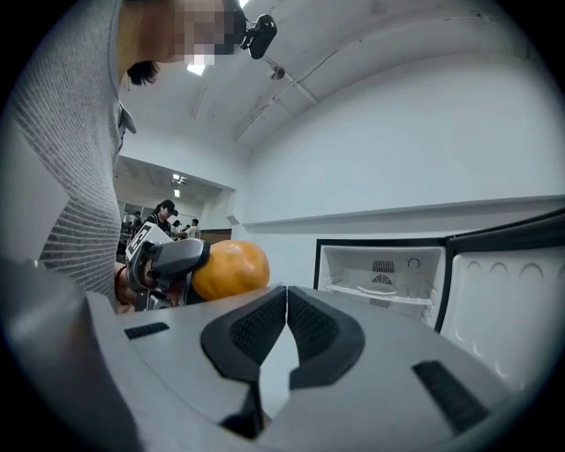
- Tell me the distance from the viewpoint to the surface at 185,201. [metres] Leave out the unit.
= 5.252
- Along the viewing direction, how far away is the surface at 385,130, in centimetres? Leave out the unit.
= 81.9
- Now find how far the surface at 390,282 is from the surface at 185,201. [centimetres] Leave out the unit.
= 702.3
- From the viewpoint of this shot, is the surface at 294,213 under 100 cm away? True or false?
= False
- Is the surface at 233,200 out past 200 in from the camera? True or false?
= False
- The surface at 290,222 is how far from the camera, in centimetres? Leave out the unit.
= 163.8
